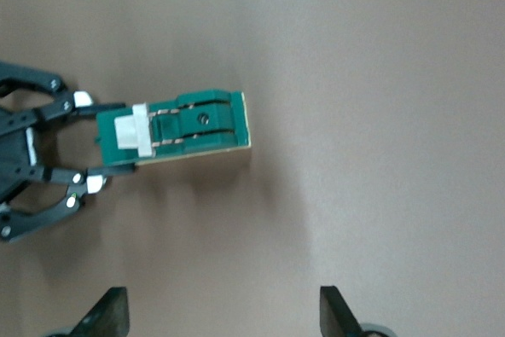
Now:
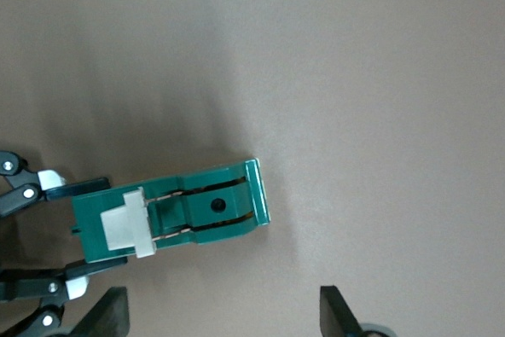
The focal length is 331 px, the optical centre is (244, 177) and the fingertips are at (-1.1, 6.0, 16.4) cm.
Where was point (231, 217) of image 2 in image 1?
[212, 128]
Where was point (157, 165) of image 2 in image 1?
[165, 98]
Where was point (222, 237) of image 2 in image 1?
[206, 147]
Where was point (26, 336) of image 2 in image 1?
[53, 212]
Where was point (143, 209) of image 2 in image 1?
[146, 118]
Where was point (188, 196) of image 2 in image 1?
[181, 111]
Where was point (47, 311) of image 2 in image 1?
[71, 197]
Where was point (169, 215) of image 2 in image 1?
[167, 129]
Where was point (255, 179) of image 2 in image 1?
[239, 107]
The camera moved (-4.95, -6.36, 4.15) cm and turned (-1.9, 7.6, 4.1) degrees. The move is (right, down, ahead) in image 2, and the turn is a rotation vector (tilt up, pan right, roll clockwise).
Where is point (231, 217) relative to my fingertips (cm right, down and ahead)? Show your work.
Same point in image 1: (212, 128)
Lens distortion: small
With the camera's turn undone = (212, 128) rotated by (1.9, -7.6, -4.1) degrees = (163, 120)
Disparity in y = 120 − 217 = -97 px
Pixels from centre = 120 − 177 = -57 px
Depth = (focal length × move down − pixels from centre × move ahead) / disparity = (331 × (-6.36) − (-57) × 4.15) / (-97) = (-2105.16 − (-236.55)) / (-97) = -1868.61 / (-97) = 19.3 cm
Right of the camera = (x − centre x) × depth / focal length = (231 − 244) × 19.3 / 331 = -0.8 cm
Down from the camera = (y − centre y) × depth / focal length = (217 − 177) × 19.3 / 331 = 2.3 cm
From the fingertips = (right, down, depth) − fingertips = (-0.8, 2.3, 19.3) − (-1.1, 6.0, 16.4) = (0.3, -3.7, 2.9) cm
Between the fingers? no
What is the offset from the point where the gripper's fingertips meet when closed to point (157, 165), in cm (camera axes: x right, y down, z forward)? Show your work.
Same point in image 1: (165, 98)
Lens distortion: small
With the camera's turn undone = (165, 98) rotated by (1.9, -7.6, -4.1) degrees = (110, 90)
Disparity in y = 90 − 165 = -75 px
Pixels from centre = 90 − 177 = -87 px
Depth = (focal length × move down − pixels from centre × move ahead) / disparity = (331 × (-6.36) − (-87) × 4.15) / (-75) = (-2105.16 − (-361.05)) / (-75) = -1744.11 / (-75) = 23.3 cm
Right of the camera = (x − centre x) × depth / focal length = (157 − 244) × 23.3 / 331 = -6.1 cm
Down from the camera = (y − centre y) × depth / focal length = (165 − 177) × 23.3 / 331 = -0.8 cm
From the fingertips = (right, down, depth) − fingertips = (-6.1, -0.8, 23.3) − (-1.1, 6.0, 16.4) = (-5.0, -6.8, 6.9) cm
Between the fingers? no
